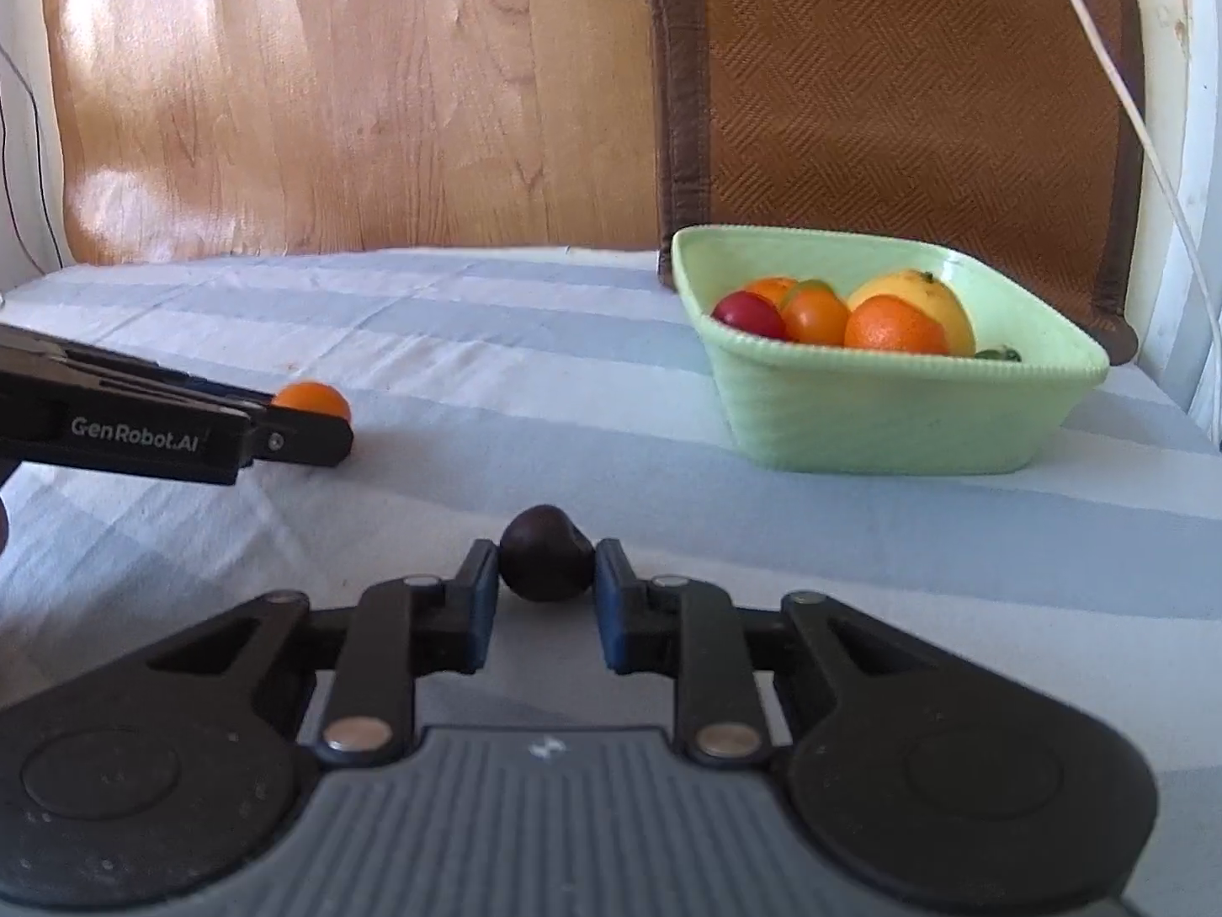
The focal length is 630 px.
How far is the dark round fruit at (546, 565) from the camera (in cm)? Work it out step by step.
Physical span ≈ 2.3 cm
Edges: (546, 504), (546, 602)
Apparent span = 602 - 504 = 98 px
Depth = focal length × physical span / apparent span = 630 × 2.3 / 98 = 14.8 cm
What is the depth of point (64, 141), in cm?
61.3
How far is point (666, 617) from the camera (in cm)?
9.5
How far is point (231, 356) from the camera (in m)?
0.33
